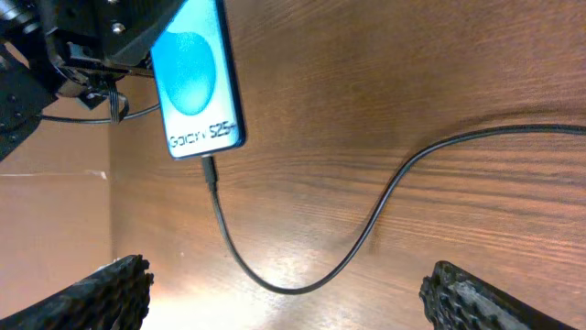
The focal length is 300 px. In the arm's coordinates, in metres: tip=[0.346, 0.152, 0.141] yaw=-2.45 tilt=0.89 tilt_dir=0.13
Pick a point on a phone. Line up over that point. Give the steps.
Phone: pixel (196, 81)
Going straight down, the gripper lands at: (451, 216)
Offset right in the picture ≈ -0.111 m
Offset up in the picture ≈ 0.088 m
Picture right, in the arm's axes = (cos(yaw), sin(yaw)) = (cos(-2.45), sin(-2.45)) = (-0.770, -0.638)
Picture up, in the arm's axes = (-sin(yaw), cos(yaw)) = (0.638, -0.770)
Move = offset right × picture right + offset up × picture up = -0.111 × (-0.770, -0.638) + 0.088 × (0.638, -0.770) = (0.142, 0.003) m
Target = tip + move = (0.346, 0.152) + (0.142, 0.003) = (0.488, 0.155) m
Distance to move = √(0.142² + 0.003²) = 0.142 m
Lined up already (within 0.02 m)? 0.142 ≥ 0.02, so no
